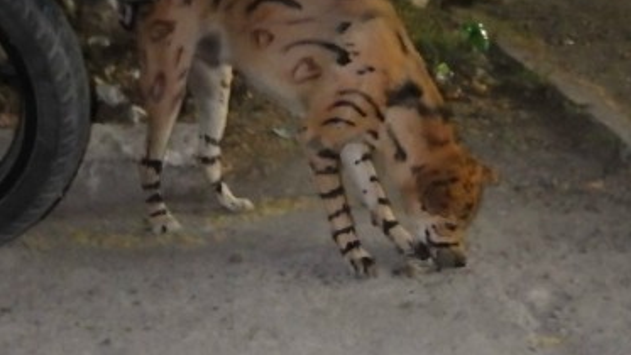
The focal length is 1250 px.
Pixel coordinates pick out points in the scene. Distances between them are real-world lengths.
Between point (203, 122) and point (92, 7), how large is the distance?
95.9 inches

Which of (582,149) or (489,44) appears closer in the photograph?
(582,149)

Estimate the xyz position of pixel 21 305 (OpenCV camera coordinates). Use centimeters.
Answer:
(-95, 41, 408)

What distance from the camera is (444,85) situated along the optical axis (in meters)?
6.96

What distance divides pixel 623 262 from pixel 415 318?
2.91 feet

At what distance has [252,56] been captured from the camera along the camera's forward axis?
4564 mm

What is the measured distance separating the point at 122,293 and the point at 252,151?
181 cm

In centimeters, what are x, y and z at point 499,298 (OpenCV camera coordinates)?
(61, 40, 411)

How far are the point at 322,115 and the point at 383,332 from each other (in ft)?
2.79

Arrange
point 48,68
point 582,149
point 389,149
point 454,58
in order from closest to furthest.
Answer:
1. point 48,68
2. point 389,149
3. point 582,149
4. point 454,58

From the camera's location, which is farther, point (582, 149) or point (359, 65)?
point (582, 149)

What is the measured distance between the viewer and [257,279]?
4.30m

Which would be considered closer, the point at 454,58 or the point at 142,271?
the point at 142,271

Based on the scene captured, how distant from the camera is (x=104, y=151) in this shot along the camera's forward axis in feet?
17.7

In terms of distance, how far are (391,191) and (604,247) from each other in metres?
0.80

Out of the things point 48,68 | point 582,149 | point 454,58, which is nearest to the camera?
point 48,68

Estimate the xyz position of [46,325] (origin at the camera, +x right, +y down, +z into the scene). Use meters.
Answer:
(-0.84, 0.46, 3.94)

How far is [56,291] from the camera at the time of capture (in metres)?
4.19

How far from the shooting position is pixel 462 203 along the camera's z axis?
4.34 m

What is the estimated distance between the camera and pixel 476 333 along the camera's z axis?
12.6 ft

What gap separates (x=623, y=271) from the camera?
4.31 metres

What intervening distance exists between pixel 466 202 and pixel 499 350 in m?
0.76

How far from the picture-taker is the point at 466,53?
24.3 feet
